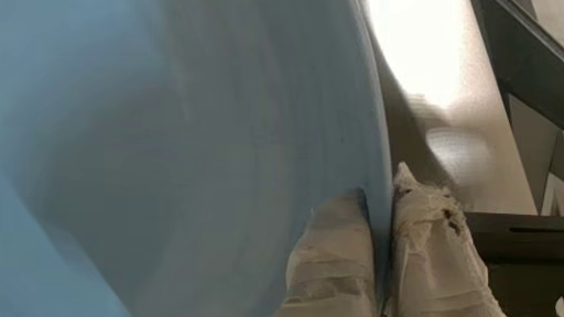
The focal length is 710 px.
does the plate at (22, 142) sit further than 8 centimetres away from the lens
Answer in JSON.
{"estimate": true}
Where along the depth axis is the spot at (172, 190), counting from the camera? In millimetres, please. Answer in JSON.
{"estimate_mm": 185}
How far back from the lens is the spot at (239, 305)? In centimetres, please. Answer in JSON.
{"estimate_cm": 18.0}
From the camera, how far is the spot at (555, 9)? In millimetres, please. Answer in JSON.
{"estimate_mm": 592}
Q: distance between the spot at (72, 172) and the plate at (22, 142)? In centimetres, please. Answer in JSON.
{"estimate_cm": 1.7}
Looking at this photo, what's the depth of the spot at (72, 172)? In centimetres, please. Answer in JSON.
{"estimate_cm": 20.0}
